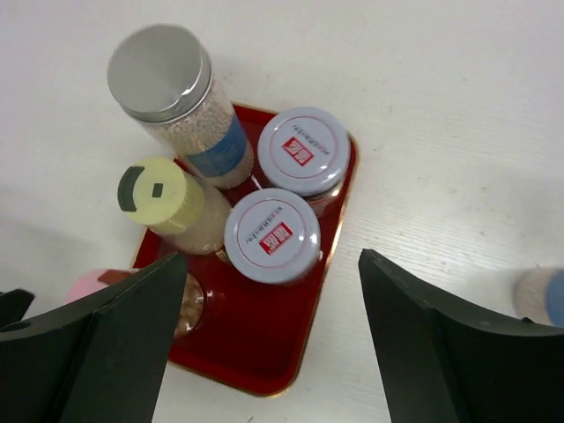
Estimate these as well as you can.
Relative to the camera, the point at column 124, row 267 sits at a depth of 32.8 cm.
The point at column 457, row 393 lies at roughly 6.6 cm from the camera.
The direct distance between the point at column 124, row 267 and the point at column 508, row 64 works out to 42.2 cm.
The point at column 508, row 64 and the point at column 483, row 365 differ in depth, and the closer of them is the point at column 483, row 365.
